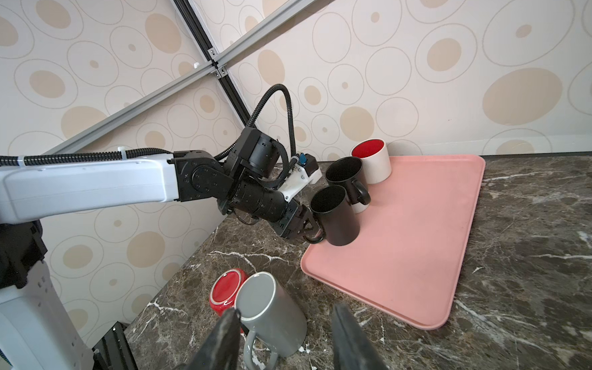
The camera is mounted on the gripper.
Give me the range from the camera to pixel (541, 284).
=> Pixel (541, 284) sits 30.5 cm from the camera.
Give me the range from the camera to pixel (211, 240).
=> Pixel (211, 240) sits 72.5 cm from the camera.
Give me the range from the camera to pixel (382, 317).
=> Pixel (382, 317) sits 35.1 cm from the camera.
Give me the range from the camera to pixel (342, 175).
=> Pixel (342, 175) sits 54.3 cm from the camera.
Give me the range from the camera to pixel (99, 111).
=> Pixel (99, 111) sits 58.5 cm from the camera.
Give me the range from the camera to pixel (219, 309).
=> Pixel (219, 309) sits 39.5 cm from the camera.
